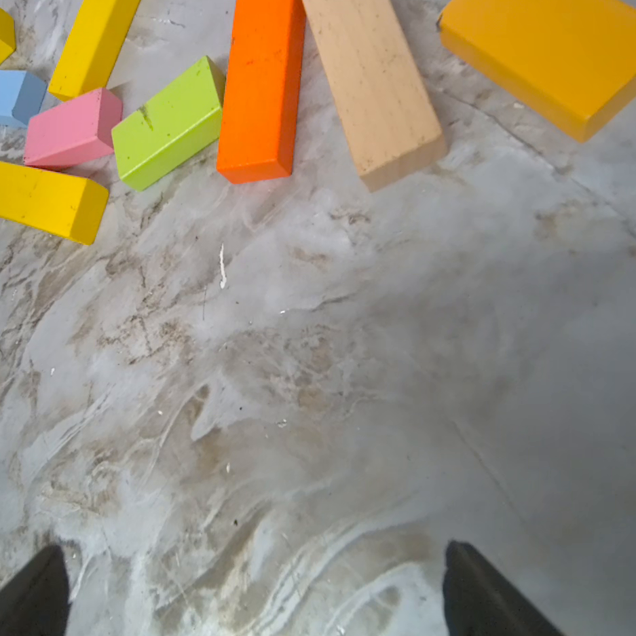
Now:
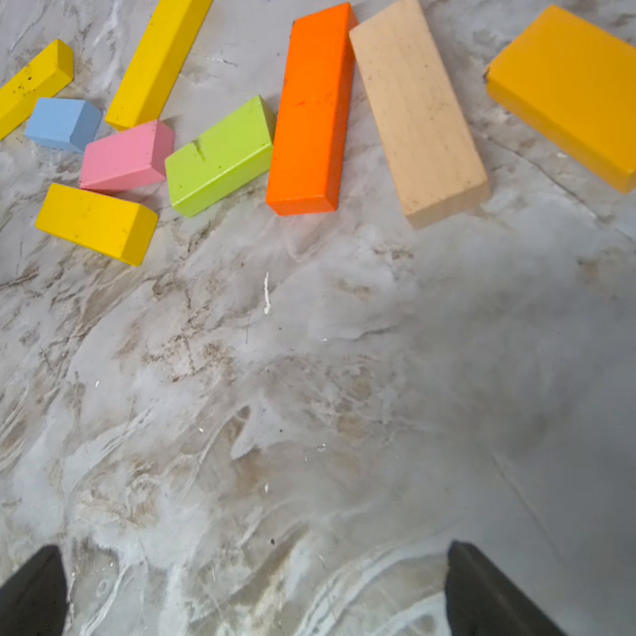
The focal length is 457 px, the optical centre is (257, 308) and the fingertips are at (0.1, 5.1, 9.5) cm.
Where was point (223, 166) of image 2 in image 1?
[172, 134]
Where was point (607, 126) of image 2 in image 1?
[562, 71]
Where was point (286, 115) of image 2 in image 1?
[235, 75]
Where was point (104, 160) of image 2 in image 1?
[48, 134]
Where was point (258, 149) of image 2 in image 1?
[207, 114]
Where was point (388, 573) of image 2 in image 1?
[352, 547]
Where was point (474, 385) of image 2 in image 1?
[434, 350]
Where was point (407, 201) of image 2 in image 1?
[361, 161]
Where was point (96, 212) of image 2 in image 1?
[41, 189]
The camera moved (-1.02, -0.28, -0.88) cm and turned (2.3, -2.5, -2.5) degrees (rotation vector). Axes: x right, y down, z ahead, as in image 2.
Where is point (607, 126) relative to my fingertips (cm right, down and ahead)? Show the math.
Match in image 1: (562, 71)
Lens distortion: small, but non-square pixels can throw off triangulation
Depth by eye ≈ 13.9 cm
Right of the camera ≈ 10.6 cm
Down from the camera ≈ -5.2 cm
Offset = (right, down, depth) - fingertips = (10.6, -5.2, 13.9) - (0.1, 5.1, 9.5) = (10.5, -10.3, 4.4) cm
Between the fingers? no
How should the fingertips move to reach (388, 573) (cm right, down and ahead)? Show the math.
Match in image 1: (352, 547)
Lens distortion: small
With the camera's turn undone = (352, 547) rotated by (-2.3, 2.5, 2.5) degrees = (364, 578)
Disparity in x = 364 - 388 = -24 px
Pixels from centre = 364 - 257 = 107 px
Depth = (focal length · move right - pixels from centre · move ahead) / disparity = (457 · (-1.02) - 107 · (-0.88)) / (-24) = (-466.14 - (-94.16)) / (-24) = -371.98 / (-24) = 15.5 cm
Right of the camera ≈ 4.4 cm
Down from the camera ≈ 8.4 cm
Offset = (right, down, depth) - fingertips = (4.4, 8.4, 15.5) - (0.1, 5.1, 9.5) = (4.3, 3.3, 6.0) cm
Between the fingers? no
